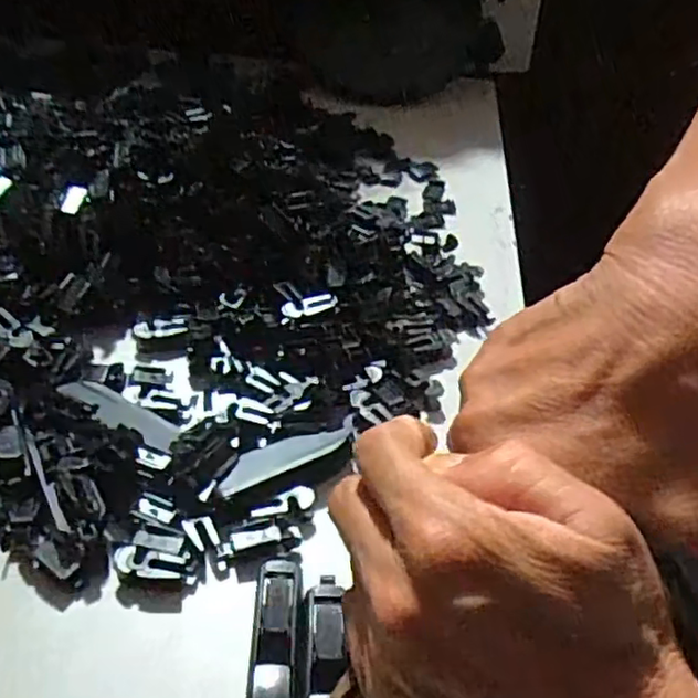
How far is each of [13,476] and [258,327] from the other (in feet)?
0.424

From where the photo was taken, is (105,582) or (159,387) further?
(159,387)

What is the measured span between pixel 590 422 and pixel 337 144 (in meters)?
0.360

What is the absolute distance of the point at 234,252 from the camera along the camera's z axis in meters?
0.383

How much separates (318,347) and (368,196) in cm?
16.4

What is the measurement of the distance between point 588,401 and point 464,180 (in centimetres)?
31.9

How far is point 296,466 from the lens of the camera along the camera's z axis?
11.98 inches

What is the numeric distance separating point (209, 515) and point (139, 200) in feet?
0.598

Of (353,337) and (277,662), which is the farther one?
(353,337)

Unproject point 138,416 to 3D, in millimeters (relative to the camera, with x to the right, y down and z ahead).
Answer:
(-91, 29, 316)

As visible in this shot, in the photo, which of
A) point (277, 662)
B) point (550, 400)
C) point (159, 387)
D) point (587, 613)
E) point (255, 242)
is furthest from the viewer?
point (255, 242)

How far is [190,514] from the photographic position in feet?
0.947

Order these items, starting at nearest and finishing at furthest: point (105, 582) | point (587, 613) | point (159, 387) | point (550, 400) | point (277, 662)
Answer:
point (587, 613)
point (550, 400)
point (277, 662)
point (105, 582)
point (159, 387)

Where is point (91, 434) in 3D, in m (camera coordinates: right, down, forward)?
(-0.108, 0.036, 0.303)

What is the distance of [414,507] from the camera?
192 mm

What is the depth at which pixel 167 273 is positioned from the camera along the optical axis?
0.377 m

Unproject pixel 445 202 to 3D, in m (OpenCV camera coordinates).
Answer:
(0.062, -0.095, 0.480)

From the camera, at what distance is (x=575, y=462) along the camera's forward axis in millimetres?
208

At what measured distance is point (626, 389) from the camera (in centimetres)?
20.3

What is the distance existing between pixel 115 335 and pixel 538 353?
8.94 inches

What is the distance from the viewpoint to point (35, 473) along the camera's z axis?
294 mm

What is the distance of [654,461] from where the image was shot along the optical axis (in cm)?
20.2
